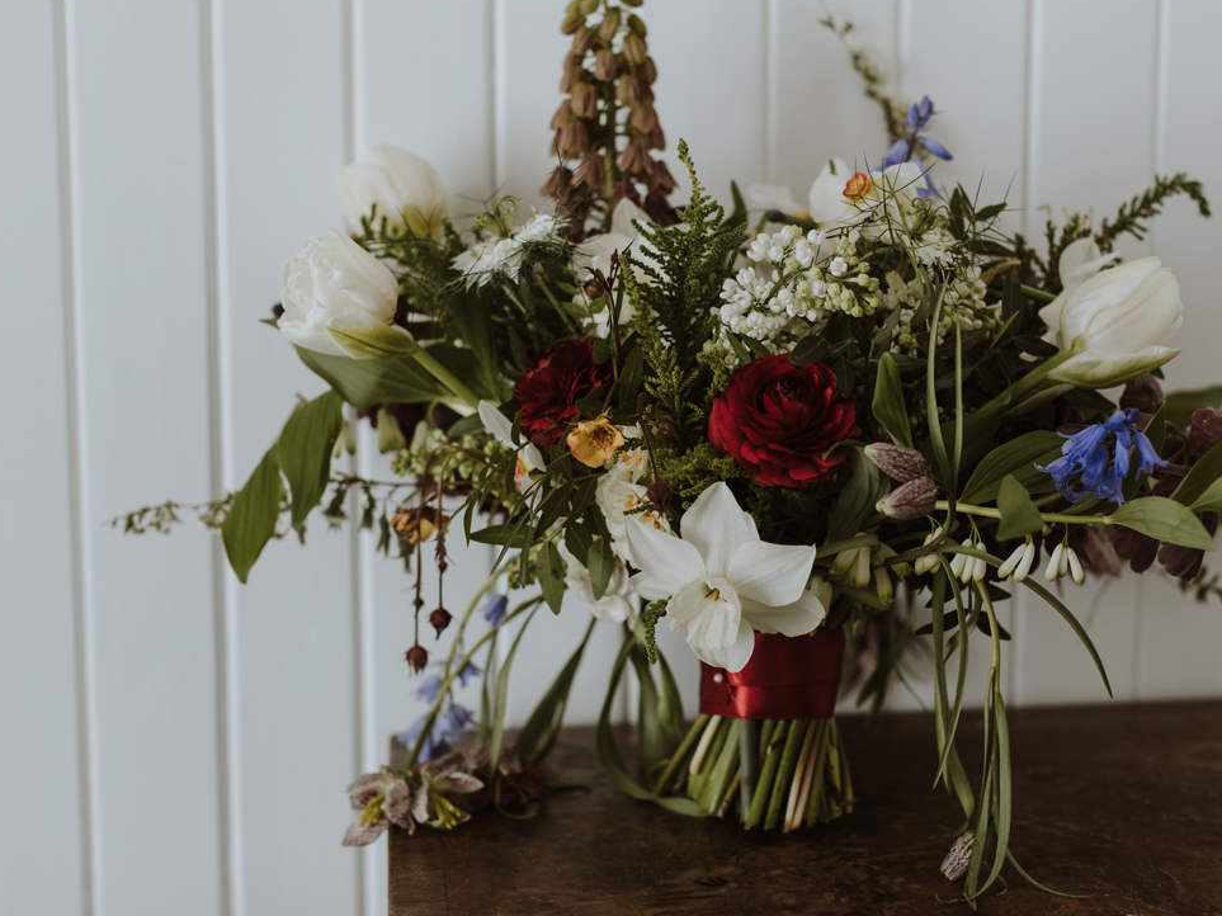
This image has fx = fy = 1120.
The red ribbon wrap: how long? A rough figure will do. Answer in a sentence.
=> It comes to about 69 mm.
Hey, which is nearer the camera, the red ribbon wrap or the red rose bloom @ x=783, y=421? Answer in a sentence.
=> The red rose bloom is the nearer one.
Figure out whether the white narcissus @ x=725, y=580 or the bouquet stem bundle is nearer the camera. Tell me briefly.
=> Going with the white narcissus.
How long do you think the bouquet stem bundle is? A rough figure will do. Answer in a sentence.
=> I'd guess 90 mm.
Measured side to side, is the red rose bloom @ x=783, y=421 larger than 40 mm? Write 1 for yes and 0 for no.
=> 1
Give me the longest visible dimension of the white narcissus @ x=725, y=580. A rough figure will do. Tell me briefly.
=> 87 mm.
